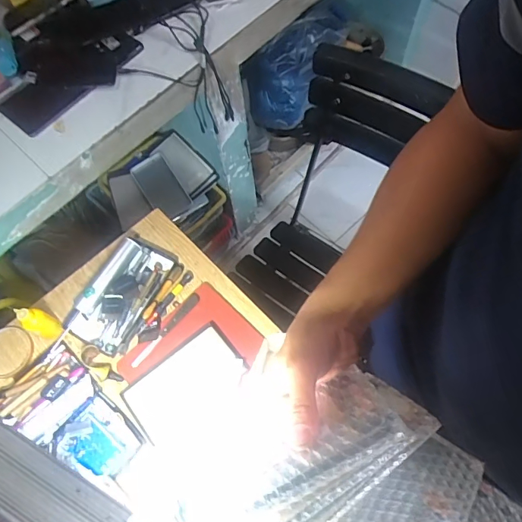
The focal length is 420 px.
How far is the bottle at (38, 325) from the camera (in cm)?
64.9
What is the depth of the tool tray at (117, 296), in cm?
69.8
